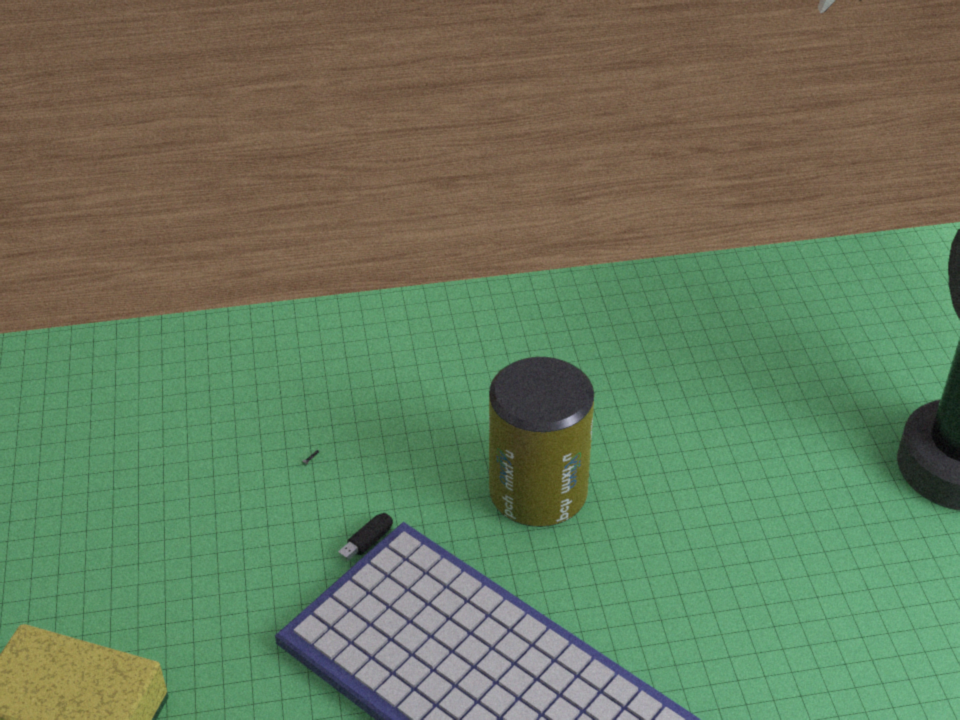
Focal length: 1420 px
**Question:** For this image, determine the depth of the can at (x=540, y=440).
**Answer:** 0.980 m from the camera.

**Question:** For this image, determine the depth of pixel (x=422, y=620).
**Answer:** 0.969 m from the camera.

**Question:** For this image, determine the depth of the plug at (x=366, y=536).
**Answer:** 1.028 m from the camera.

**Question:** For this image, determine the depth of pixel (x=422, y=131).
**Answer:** 3.054 m from the camera.

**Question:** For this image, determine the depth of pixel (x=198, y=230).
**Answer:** 2.814 m from the camera.

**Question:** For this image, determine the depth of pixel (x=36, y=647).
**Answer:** 0.929 m from the camera.

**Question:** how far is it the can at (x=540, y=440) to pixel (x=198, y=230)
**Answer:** ~1.954 m

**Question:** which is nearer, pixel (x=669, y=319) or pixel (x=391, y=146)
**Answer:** It looks like pixel (x=669, y=319) is nearer.

